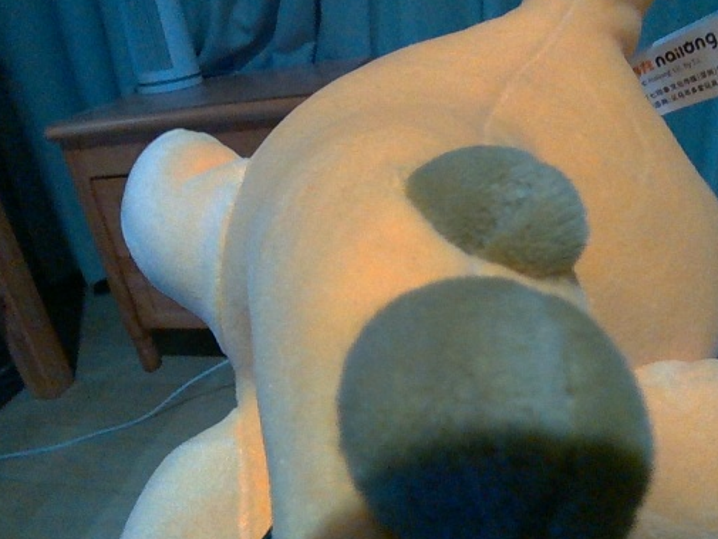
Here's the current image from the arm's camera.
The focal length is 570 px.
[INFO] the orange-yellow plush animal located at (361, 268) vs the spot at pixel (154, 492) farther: the spot at pixel (154, 492)
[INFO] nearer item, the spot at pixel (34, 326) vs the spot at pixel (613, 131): the spot at pixel (613, 131)
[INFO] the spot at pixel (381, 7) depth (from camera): 0.997 meters
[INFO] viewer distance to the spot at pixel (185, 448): 0.128 meters
